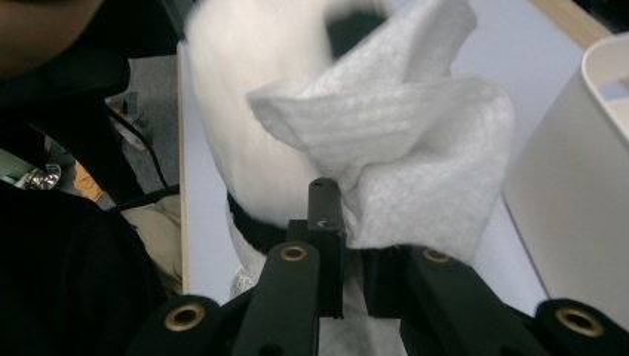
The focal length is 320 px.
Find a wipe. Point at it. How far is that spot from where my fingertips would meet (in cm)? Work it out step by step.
Where the fingertips would meet: pixel (339, 202), depth ≈ 11.2 cm
Wipe: pixel (401, 128), depth ≈ 8.2 cm
Forward = object depth - fingertip depth = 8.2 - 11.2 = -3.0 cm
Right of the fingertips ≈ 1.3 cm
Down from the fingertips ≈ -2.1 cm
Straight-line distance = sqrt(forward^2 + right^2 + down^2) = sqrt((-3.0)^2 + 1.3^2 + (-2.1)^2) = 3.9 cm
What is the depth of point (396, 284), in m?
0.077
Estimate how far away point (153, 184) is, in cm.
119.3
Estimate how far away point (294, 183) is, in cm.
10.8
